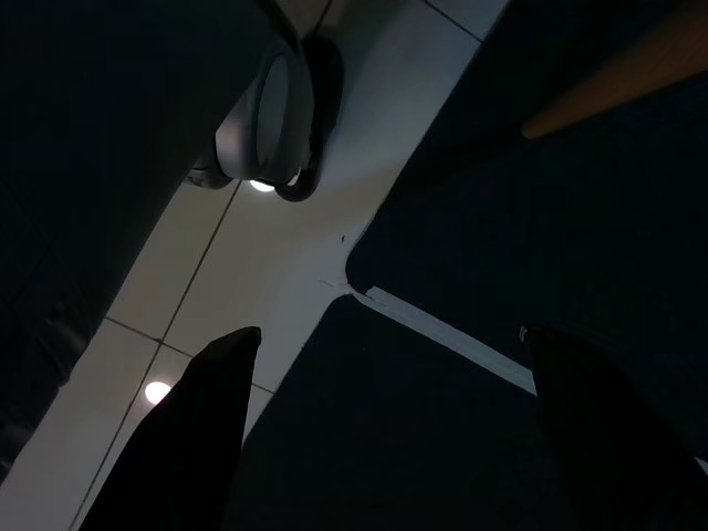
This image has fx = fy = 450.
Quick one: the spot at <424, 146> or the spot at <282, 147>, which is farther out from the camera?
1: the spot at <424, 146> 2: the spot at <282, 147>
1
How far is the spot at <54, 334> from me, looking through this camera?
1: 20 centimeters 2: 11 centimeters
2
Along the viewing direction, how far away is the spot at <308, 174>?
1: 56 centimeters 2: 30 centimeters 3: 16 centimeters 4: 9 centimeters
1
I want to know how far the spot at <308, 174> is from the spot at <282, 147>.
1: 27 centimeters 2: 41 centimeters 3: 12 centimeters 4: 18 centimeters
1
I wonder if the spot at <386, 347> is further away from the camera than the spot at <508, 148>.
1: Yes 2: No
1
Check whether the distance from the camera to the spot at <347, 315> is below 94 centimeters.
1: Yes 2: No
1
